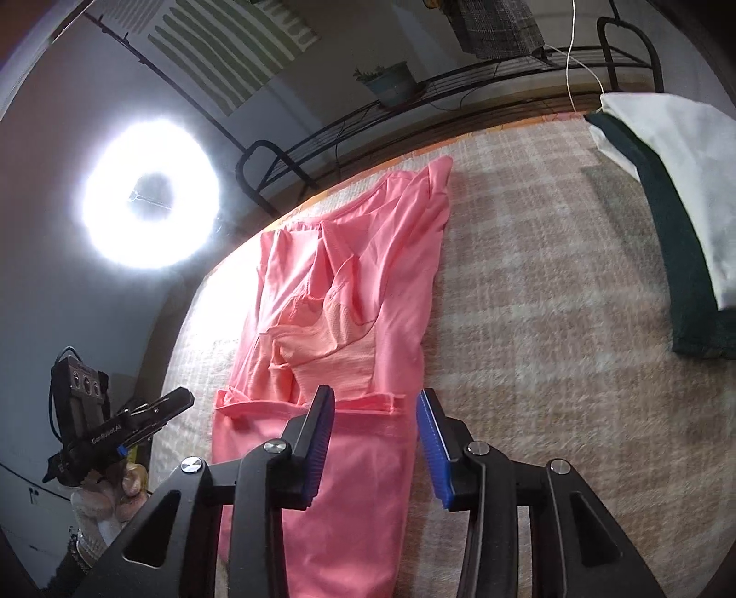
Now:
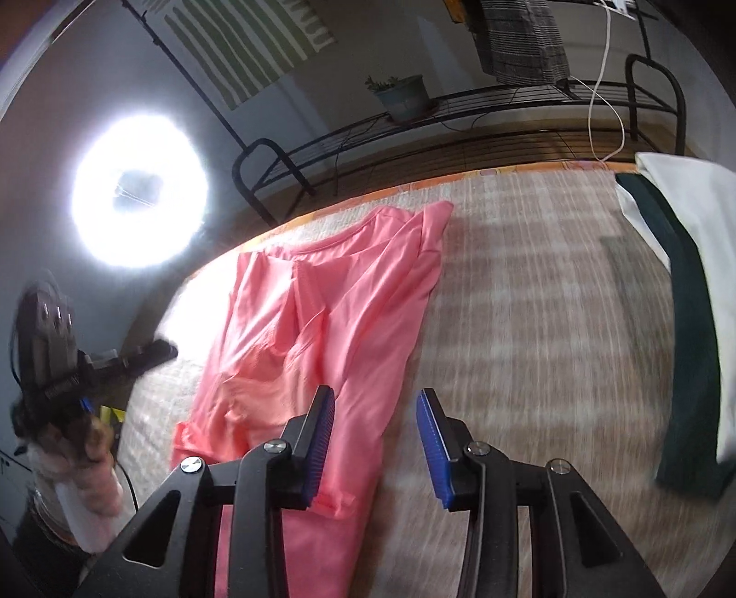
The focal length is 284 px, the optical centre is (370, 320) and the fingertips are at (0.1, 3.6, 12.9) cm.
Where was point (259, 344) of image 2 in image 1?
[296, 296]
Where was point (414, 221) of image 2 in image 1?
[421, 174]
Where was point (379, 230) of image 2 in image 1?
[391, 190]
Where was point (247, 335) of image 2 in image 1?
[282, 295]
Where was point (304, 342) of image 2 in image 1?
[340, 282]
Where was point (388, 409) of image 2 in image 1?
[424, 318]
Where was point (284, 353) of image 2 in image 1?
[321, 297]
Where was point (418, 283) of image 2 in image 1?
[433, 219]
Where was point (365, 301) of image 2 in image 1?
[389, 240]
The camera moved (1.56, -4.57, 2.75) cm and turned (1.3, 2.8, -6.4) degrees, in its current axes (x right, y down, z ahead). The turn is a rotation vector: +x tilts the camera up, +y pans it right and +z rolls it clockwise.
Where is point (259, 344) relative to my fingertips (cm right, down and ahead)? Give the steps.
In image 1: (296, 296)
Lens distortion: small
With the camera's turn undone = (296, 296) rotated by (-1.3, -2.8, 6.4) degrees = (284, 293)
Shift in y = 293 - 344 = -51 px
Pixels from centre = 293 - 320 = -27 px
Depth = (focal length * move down - pixels from centre * move ahead) / shift = (284 * (-4.57) - (-27) * 2.75) / (-51) = (-1297.88 - (-74.25)) / (-51) = -1223.63 / (-51) = 24.0 cm
Right of the camera ≈ -9.9 cm
Down from the camera ≈ 2.1 cm
Offset = (right, down, depth) - fingertips = (-9.9, 2.1, 24.0) - (0.1, 3.6, 12.9) = (-10.0, -1.5, 11.1) cm
Between the fingers? no
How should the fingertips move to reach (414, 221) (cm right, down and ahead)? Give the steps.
In image 1: (421, 174)
Lens distortion: too large to triangulate
Depth by eye ≈ 21.7 cm
Right of the camera ≈ 3.5 cm
Down from the camera ≈ -8.0 cm
Offset = (right, down, depth) - fingertips = (3.5, -8.0, 21.7) - (0.1, 3.6, 12.9) = (3.4, -11.6, 8.8) cm
Between the fingers? no
